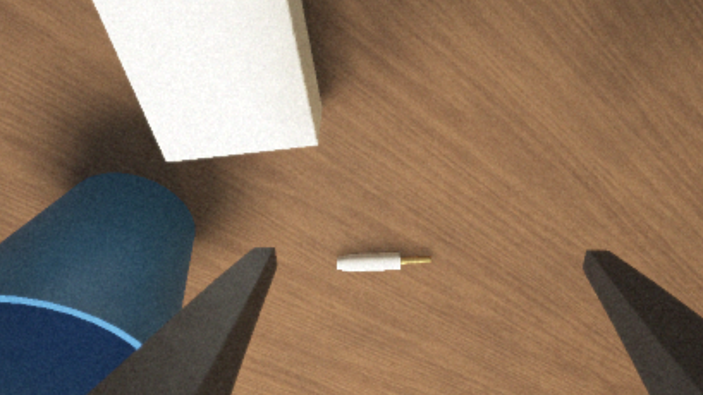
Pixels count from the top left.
Query: How far must the jaws travel forward to reach the level of the plug? A rough figure will do. Answer in a sentence.
Result: Depth-wise, along the approach, the plug lies in front of the fingers by 9cm.
Query: In the gripper's own frame, what is the left/right and up/down move toward the plug? A rough figure will do. Answer in a sentence.
Result: Depth aside, aligning with the plug needs a move of 2cm left and 6cm down.
Query: Is the cup left or right of the gripper, and by how much? A rough figure will do. Answer in a sentence.
Result: The sideways correction needed to align the end effector with the cup is 12cm left.
Query: Would the gripper have to move left or right to meet the spot at <305, 277>? Answer in a sentence.
Result: The lateral correction needed for the spot at <305, 277> is to the left.
Query: Depth estimate for the cup, please. A rough figure will do. Tell me briefly.
Result: The cup appears at a camera distance of 15cm.
Query: how far do the fingers have to go forward to get to the spot at <305, 277>
A rough figure will do. Answer in a sentence.
Result: In the pointing direction, the distance still to close between the jaws and the spot at <305, 277> is 9cm.
